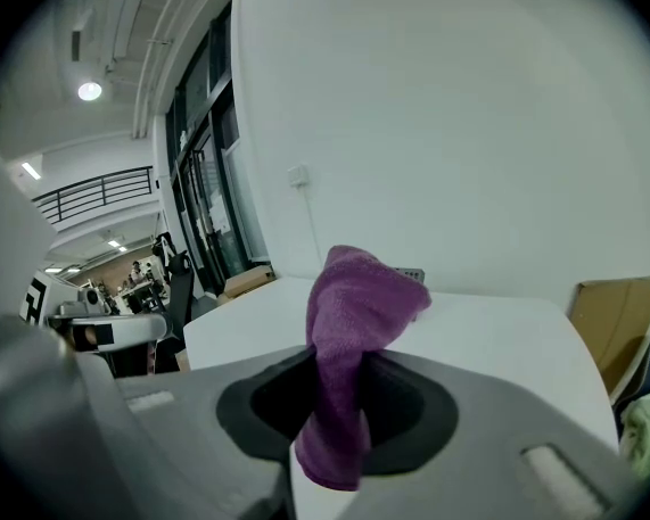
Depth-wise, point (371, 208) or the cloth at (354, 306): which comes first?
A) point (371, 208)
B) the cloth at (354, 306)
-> B
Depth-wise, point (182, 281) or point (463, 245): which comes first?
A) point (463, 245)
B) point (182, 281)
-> A
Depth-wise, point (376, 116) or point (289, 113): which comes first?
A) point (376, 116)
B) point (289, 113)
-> A
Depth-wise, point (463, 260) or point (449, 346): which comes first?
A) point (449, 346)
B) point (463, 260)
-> A
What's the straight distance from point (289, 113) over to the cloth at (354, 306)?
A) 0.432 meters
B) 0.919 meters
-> B
